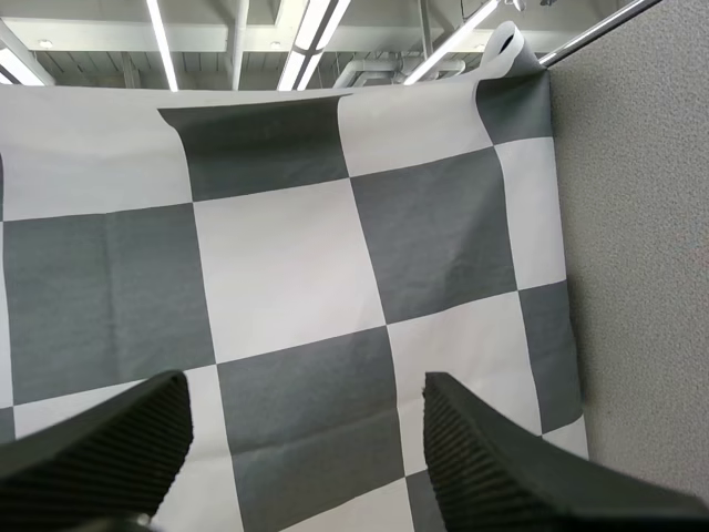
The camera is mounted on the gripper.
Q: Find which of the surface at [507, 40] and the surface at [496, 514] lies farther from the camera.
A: The surface at [507, 40]
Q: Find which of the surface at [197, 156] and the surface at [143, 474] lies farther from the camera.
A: The surface at [197, 156]
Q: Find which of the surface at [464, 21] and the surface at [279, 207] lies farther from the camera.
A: The surface at [464, 21]
